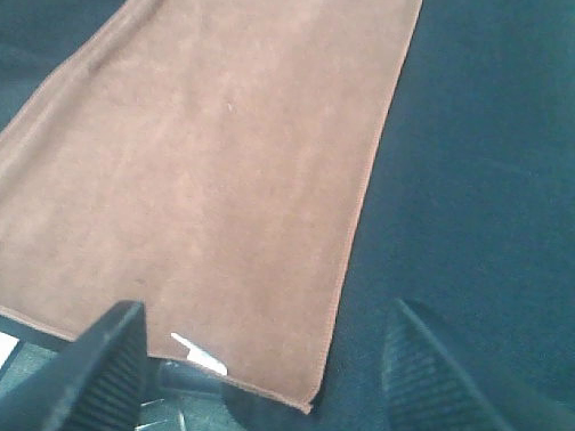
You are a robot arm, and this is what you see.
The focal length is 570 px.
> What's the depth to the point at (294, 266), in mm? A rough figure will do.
411
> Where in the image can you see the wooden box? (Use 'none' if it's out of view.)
none
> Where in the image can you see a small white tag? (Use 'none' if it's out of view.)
(199, 355)
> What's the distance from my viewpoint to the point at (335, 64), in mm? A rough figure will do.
536
